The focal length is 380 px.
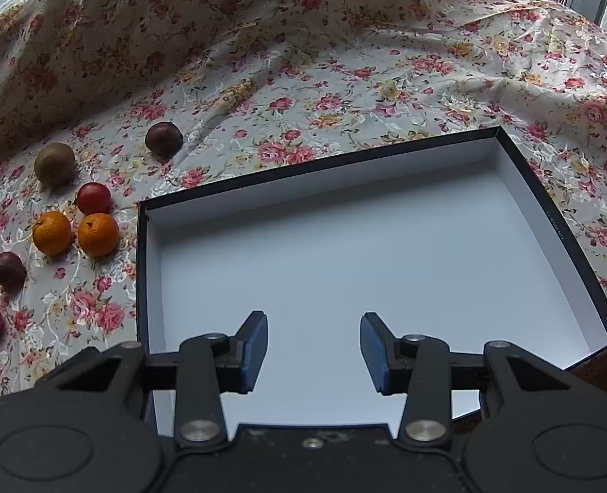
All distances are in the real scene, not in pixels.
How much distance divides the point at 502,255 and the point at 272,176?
199 mm

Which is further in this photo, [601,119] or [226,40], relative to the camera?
[226,40]

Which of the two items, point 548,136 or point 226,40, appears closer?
point 548,136

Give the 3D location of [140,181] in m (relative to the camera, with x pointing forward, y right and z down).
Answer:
(0.364, -0.166, -0.064)

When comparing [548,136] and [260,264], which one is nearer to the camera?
[260,264]

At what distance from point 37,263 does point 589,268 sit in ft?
1.610

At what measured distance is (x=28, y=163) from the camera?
1.346ft

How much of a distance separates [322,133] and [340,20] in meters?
0.209

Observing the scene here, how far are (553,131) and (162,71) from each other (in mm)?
486

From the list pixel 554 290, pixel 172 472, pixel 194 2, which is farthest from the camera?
pixel 194 2

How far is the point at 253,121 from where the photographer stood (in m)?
0.396

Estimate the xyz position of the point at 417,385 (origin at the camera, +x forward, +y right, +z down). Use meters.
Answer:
(0.069, 0.022, 0.027)

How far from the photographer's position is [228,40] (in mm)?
424

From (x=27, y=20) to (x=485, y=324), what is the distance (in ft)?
2.037

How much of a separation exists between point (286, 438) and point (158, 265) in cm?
27.2

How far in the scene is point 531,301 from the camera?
0.263 metres

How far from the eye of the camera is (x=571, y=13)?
0.438m

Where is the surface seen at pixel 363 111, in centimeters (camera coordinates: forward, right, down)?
(38.7, 6.3, -14.3)

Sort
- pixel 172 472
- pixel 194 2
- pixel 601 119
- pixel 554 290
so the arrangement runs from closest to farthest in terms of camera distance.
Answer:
pixel 172 472
pixel 554 290
pixel 601 119
pixel 194 2

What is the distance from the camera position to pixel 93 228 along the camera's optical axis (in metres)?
0.302

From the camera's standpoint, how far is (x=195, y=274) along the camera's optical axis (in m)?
0.301

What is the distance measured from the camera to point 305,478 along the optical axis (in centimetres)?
4.8

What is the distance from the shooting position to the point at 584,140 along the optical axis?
33.6 centimetres
